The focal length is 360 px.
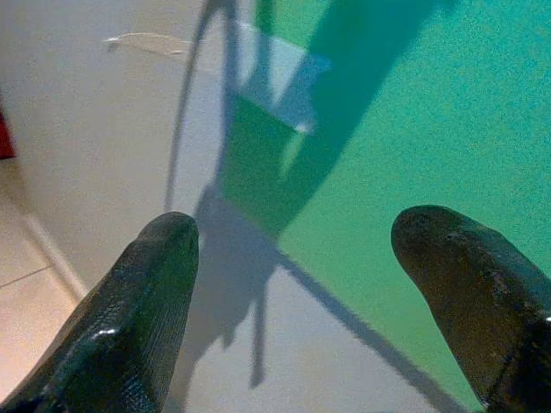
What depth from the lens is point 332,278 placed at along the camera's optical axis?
9.85 inches

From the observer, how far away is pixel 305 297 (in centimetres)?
28.0

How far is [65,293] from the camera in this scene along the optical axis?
86.8cm

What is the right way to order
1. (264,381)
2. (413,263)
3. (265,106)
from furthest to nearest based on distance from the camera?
(264,381) → (265,106) → (413,263)

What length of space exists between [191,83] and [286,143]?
4.09 inches

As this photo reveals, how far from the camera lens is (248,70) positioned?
23.9 cm

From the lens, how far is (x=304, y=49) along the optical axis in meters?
0.20

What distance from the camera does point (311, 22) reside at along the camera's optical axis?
195 millimetres

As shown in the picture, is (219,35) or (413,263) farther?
(219,35)

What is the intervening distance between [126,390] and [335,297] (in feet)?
0.68

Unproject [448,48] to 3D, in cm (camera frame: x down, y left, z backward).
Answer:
(-6.9, -7.6, -15.3)

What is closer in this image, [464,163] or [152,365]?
[152,365]

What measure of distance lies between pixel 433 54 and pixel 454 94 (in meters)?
0.02

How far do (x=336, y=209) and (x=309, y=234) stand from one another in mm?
35

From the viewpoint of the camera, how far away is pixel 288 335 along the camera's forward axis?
31.2 centimetres

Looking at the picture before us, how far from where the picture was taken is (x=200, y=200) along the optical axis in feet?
1.09

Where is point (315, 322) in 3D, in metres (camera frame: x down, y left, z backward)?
(0.091, -0.032, -0.279)

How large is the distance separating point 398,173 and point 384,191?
14mm

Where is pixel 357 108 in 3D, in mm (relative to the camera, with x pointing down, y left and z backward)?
(-54, -45, -193)

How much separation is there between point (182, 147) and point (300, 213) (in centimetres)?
13.8

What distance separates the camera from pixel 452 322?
0.265 feet

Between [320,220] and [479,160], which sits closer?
[479,160]

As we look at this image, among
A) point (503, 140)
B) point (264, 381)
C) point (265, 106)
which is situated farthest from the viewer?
point (264, 381)
